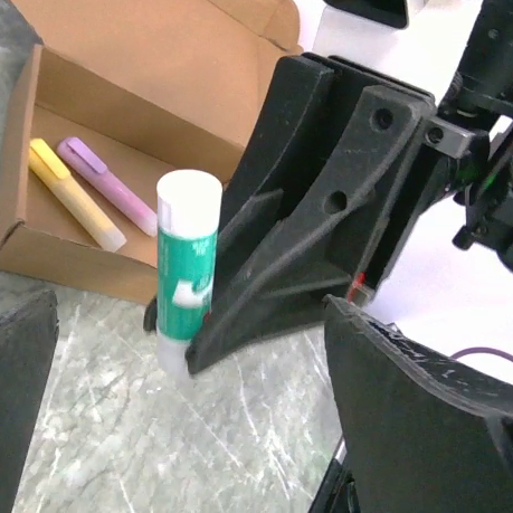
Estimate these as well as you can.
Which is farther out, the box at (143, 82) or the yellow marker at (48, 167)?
box
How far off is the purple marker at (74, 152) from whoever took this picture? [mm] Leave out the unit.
425
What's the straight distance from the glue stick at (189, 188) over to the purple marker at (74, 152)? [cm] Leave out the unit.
30.9
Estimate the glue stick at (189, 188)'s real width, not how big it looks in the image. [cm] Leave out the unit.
1.9
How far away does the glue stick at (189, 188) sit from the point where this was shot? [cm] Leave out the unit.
14.5
